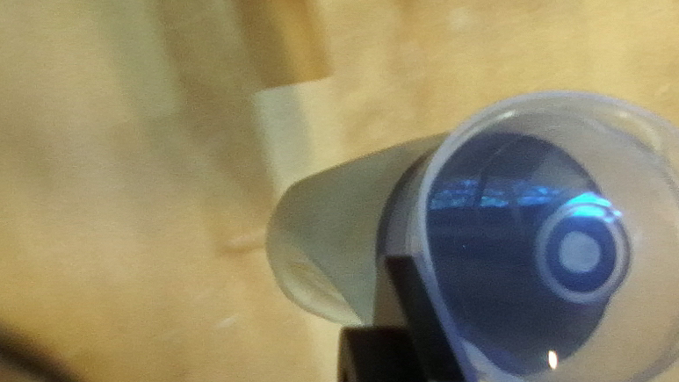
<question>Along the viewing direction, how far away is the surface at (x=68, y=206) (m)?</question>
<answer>0.354 m</answer>
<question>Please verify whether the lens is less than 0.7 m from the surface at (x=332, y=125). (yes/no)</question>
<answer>yes</answer>
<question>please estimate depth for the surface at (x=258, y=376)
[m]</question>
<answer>0.374 m</answer>
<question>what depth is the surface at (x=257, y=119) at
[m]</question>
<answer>0.337 m</answer>
